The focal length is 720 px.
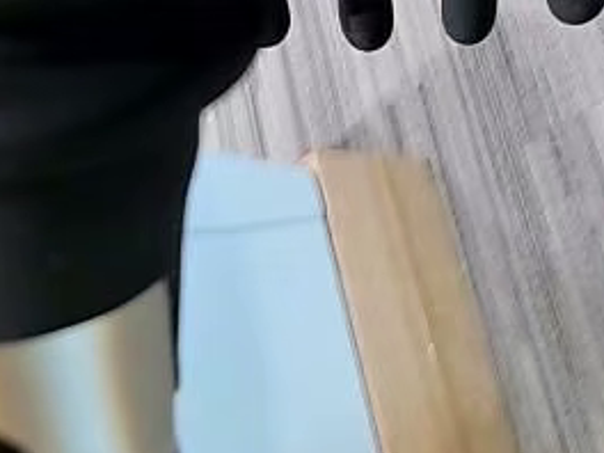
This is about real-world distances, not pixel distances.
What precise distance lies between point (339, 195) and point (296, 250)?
0.078 m

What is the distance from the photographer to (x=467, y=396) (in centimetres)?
71.0

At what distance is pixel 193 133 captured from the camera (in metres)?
0.069

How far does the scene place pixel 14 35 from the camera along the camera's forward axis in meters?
0.055

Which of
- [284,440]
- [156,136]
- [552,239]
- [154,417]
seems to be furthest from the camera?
[552,239]

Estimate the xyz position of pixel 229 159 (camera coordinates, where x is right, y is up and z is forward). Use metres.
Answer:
(-0.063, 0.061, 0.657)

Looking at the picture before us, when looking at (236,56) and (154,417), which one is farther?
(154,417)

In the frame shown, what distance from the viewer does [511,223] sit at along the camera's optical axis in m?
0.701

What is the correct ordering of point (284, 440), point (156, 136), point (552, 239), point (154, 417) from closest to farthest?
1. point (156, 136)
2. point (154, 417)
3. point (284, 440)
4. point (552, 239)

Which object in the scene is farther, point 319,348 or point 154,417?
point 319,348

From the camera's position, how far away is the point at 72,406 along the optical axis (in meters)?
0.079

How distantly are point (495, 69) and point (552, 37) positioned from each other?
7.1cm

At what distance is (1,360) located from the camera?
0.239 ft

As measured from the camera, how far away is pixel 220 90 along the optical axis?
6.7 centimetres

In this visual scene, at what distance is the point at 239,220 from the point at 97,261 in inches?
22.51

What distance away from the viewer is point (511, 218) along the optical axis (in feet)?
2.299

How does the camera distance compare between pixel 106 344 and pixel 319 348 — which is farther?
pixel 319 348

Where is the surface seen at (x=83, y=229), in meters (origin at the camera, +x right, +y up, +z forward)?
(-0.018, 0.000, 0.067)

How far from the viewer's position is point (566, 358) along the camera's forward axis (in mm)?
664

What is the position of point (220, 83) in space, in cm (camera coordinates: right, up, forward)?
(-0.7, 1.3, 6.6)

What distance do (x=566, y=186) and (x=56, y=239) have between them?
64.4 centimetres

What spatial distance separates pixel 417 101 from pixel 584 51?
21.1 centimetres

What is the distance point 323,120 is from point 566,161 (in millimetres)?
351
